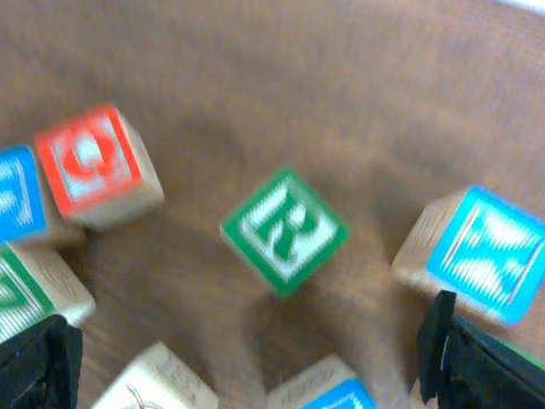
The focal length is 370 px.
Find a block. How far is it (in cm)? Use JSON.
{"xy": [94, 158], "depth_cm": 12.4}
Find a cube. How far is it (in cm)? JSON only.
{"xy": [23, 287], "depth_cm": 11.9}
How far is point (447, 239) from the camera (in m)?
0.112
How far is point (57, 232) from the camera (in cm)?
12.9
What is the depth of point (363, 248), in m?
0.143
